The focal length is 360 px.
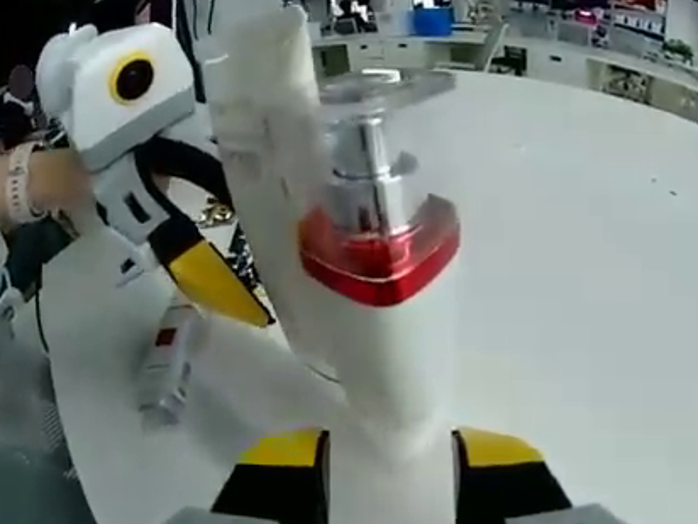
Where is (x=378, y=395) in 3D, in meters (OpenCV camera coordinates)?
(0.009, 0.045, 0.114)

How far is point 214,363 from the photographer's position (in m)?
0.229

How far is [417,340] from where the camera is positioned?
0.094 meters

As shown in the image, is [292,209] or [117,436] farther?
[117,436]

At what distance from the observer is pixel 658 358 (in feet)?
0.517

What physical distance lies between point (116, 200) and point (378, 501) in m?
0.200

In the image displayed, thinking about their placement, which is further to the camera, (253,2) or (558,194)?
(253,2)

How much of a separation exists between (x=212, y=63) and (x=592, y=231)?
315 millimetres

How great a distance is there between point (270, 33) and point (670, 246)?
35.4 centimetres

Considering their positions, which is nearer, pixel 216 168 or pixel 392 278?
pixel 392 278

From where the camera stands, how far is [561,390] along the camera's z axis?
0.165 m

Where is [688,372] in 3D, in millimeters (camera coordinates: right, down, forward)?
(215, 70, 141)

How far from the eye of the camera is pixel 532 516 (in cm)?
5.5

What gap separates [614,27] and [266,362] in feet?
16.769

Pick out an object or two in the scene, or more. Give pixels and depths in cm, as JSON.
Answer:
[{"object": "small white pack", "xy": [168, 360], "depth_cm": 20.0}]

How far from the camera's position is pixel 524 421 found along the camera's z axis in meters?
0.158

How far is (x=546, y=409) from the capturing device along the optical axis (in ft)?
0.523

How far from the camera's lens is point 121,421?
0.198 m
